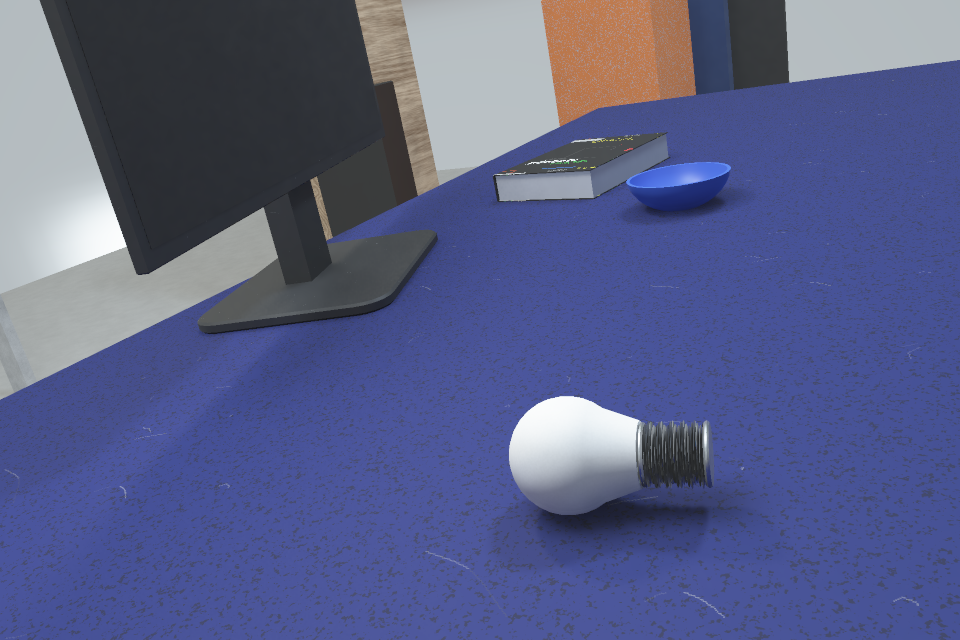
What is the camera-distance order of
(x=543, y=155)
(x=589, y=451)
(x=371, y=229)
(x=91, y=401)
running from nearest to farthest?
1. (x=589, y=451)
2. (x=91, y=401)
3. (x=371, y=229)
4. (x=543, y=155)

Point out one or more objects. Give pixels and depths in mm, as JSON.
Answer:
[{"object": "bowl", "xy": [679, 193], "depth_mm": 689}, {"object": "book", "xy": [581, 168], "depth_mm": 834}]

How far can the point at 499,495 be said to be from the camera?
0.336 metres

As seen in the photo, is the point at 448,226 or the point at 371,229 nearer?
the point at 448,226

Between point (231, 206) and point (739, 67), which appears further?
point (739, 67)

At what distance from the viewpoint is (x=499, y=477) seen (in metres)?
0.349

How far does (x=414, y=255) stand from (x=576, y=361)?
294 mm

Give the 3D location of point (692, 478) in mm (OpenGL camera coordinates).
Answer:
(79, -59, -292)

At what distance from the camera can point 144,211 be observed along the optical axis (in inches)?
17.70

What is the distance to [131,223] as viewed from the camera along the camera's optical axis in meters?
0.438

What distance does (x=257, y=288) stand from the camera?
70.3 centimetres

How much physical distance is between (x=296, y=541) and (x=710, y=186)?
1.645 feet

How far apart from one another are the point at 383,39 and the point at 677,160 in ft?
7.380

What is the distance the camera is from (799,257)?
54.3 cm

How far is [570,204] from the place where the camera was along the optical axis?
0.826 meters

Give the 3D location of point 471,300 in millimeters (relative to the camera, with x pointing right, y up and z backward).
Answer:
(-6, 15, -589)

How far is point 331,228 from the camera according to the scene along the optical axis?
2.741 meters

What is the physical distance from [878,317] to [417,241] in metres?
0.436
